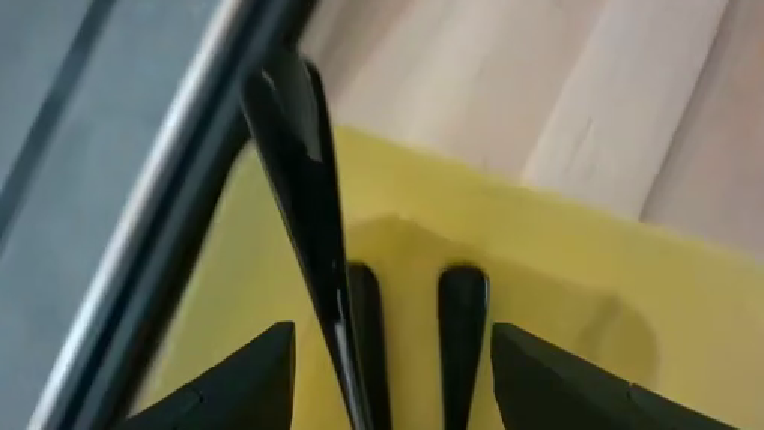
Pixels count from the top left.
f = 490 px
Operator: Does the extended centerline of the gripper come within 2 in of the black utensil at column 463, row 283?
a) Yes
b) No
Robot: a) Yes
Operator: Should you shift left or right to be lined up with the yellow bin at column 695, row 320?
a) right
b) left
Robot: a) right
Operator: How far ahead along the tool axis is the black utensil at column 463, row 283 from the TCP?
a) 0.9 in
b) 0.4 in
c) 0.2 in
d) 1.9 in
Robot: d) 1.9 in
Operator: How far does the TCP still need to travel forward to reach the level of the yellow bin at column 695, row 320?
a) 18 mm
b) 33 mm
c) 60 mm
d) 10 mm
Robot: b) 33 mm
